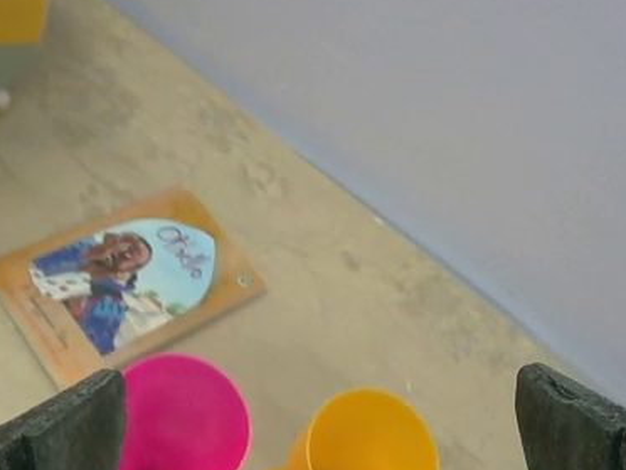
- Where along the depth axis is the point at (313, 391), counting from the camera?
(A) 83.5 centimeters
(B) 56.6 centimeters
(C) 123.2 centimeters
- B
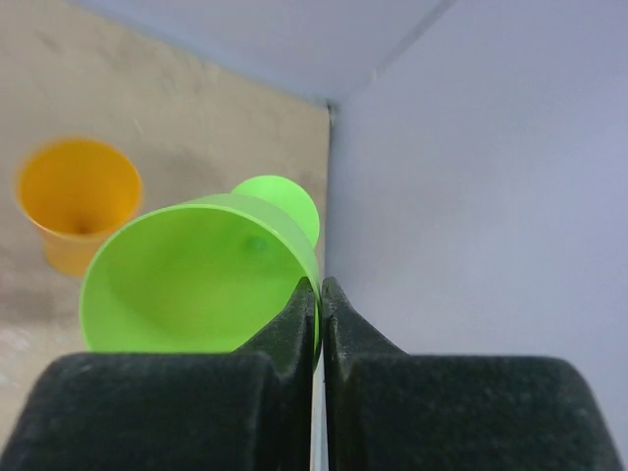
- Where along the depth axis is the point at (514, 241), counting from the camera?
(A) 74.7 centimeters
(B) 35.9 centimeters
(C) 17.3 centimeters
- B
